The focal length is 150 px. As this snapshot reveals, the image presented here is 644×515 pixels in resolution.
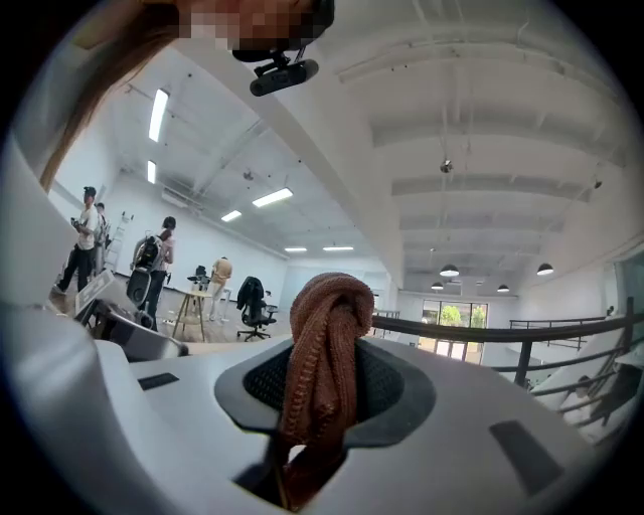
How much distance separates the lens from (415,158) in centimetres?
253.2

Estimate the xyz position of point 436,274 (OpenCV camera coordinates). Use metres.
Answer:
(5.364, 0.673, 6.433)

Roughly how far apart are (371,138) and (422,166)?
1.29 metres

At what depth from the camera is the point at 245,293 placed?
283.6cm

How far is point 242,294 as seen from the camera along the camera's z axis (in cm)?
279.6

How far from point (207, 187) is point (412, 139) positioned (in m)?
6.39

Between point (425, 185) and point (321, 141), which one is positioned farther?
point (425, 185)

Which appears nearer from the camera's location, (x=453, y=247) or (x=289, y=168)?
(x=289, y=168)

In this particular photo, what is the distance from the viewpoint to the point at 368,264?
693.7 cm

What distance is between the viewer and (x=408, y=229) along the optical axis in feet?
15.02

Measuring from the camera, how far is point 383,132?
2175mm

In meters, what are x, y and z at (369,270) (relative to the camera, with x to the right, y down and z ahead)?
(2.054, 0.457, 6.867)

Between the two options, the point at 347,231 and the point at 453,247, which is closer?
the point at 453,247

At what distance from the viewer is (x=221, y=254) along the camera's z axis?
6.62 meters

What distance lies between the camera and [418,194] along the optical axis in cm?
339.1

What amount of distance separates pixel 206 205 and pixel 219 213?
0.70m

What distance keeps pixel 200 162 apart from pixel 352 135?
4518 millimetres

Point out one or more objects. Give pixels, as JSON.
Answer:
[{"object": "brown cloth", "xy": [322, 322]}]
